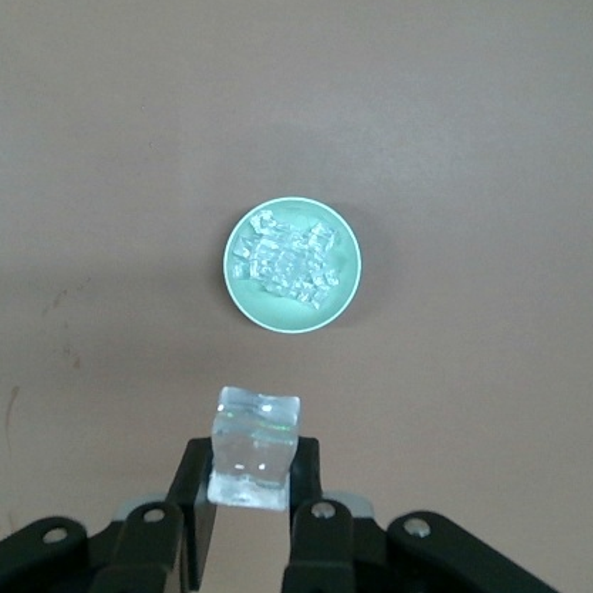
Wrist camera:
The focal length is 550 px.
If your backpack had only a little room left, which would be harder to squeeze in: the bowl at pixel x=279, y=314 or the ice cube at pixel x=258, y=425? The bowl.
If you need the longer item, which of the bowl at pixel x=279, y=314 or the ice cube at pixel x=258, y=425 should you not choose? The ice cube.
